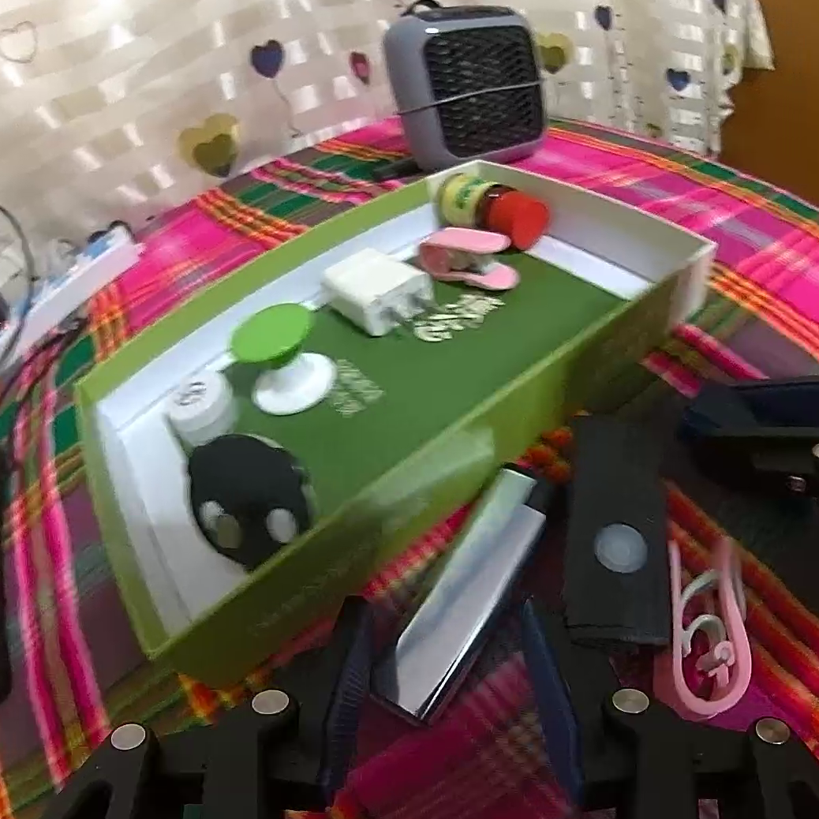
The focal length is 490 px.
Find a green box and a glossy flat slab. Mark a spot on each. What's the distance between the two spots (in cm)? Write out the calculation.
Green box: at (365, 499), depth: about 11.1 cm
Glossy flat slab: at (464, 602), depth: about 12.0 cm
Offset in the image plane: about 3.5 cm
Depth offset = 12.0 - 11.1 = 0.9 cm
Total distance = sqrt(offset in the image plane^2 + depth offset^2) = sqrt(3.5^2 + 0.9^2) = 3.6 cm
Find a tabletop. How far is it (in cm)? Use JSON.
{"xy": [794, 239], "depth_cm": 22.4}
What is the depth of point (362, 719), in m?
0.115
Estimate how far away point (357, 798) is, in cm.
10.3
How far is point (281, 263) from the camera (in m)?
0.199
